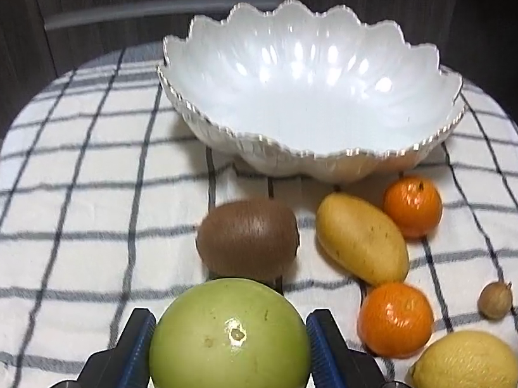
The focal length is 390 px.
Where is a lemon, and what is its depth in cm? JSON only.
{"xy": [468, 370], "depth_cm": 16.1}
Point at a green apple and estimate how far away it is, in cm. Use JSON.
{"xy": [229, 347], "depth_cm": 9.1}
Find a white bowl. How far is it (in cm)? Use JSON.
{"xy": [328, 96], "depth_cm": 39.6}
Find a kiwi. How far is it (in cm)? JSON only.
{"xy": [247, 238], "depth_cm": 22.7}
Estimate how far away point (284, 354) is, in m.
0.09
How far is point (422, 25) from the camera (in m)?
0.81
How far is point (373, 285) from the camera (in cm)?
24.0
